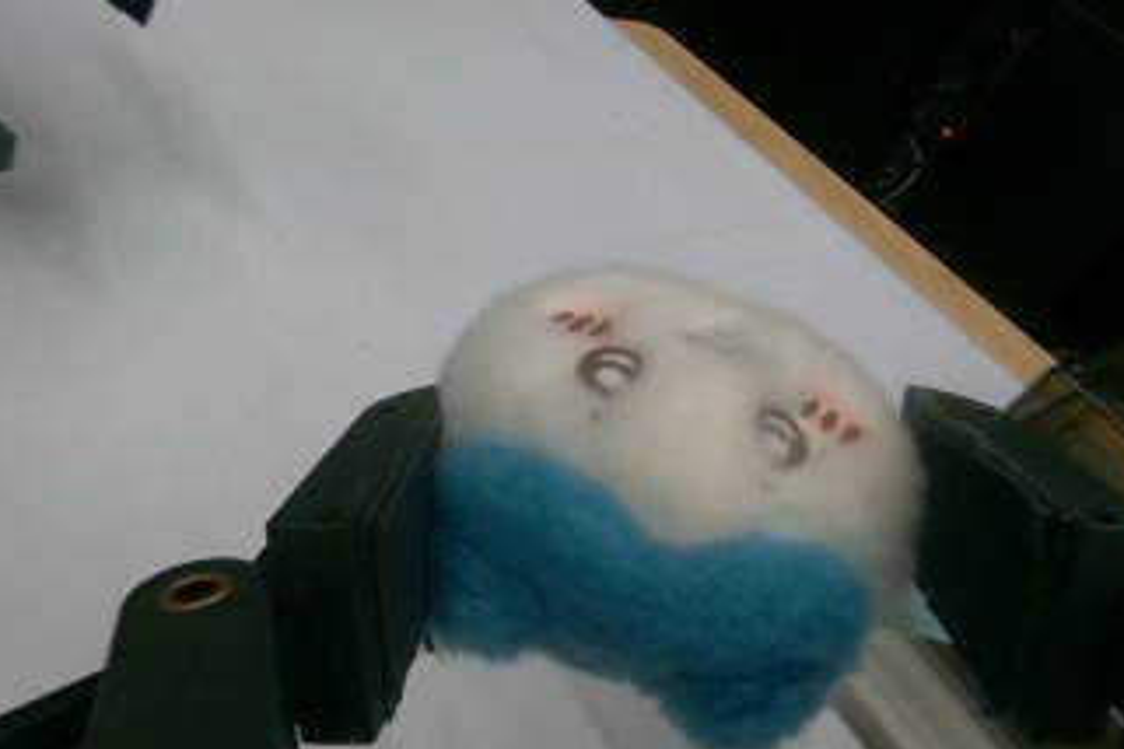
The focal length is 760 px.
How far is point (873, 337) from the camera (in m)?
0.386
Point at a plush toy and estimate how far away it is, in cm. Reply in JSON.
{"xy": [674, 488], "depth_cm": 7.0}
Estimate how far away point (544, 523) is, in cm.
7.0
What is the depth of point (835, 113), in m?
1.437
